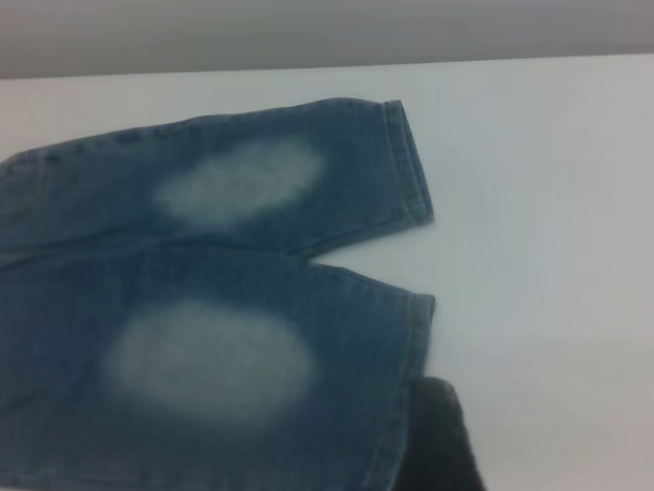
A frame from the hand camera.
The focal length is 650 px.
1. Along the viewing direction, how far away is the surface at [325, 171]?
Options: 8.5 inches | 24.8 inches | 42.5 inches | 14.5 inches
24.8 inches
2. Estimate, in the real 3D scene, the distance from the surface at [128, 82] to the surface at [636, 239].
Options: 82.0 inches | 43.4 inches | 23.0 inches
23.0 inches
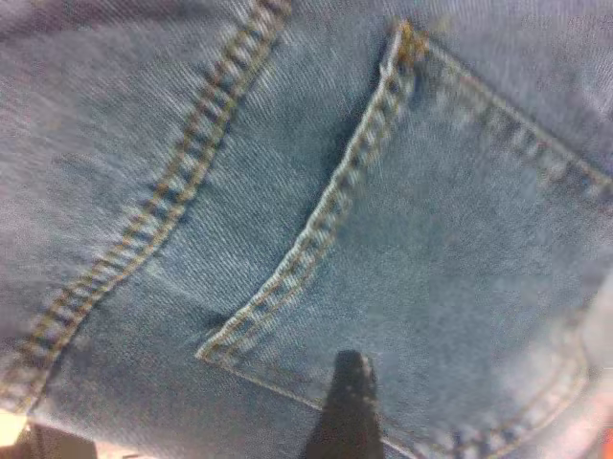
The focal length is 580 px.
3. Along the viewing direction, how far away is the surface at [388, 349]?
Options: 3.6 inches | 7.7 inches
7.7 inches
4. Estimate, in the real 3D scene, the distance from the surface at [543, 389] to the surface at [355, 368].
Options: 2.2 inches | 1.5 inches | 3.4 inches | 5.1 inches
5.1 inches
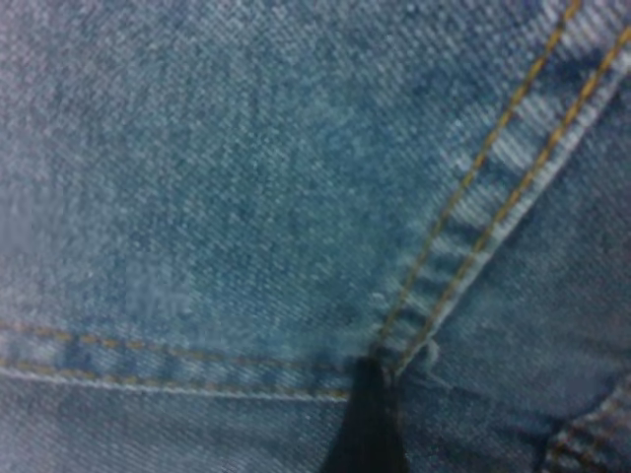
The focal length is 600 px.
5. Along the viewing direction, how far away is the surface at [579, 142]?
Options: 2.3 inches | 4.0 inches
4.0 inches
6. Estimate, in the real 3D scene, the distance from the surface at [462, 175] to the surface at [579, 142].
Options: 1.4 inches | 0.8 inches
0.8 inches
